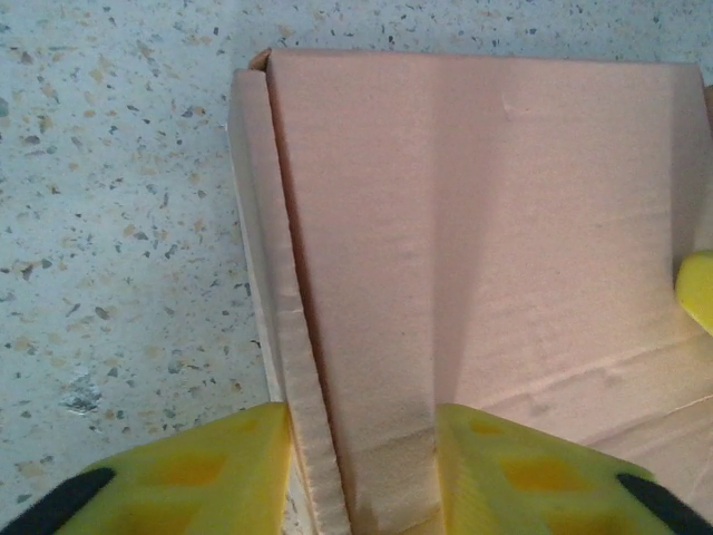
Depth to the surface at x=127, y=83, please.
114 mm

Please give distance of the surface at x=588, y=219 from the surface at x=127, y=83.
128 mm

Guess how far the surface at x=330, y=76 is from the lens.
90 mm

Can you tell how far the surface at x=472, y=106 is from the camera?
103 mm

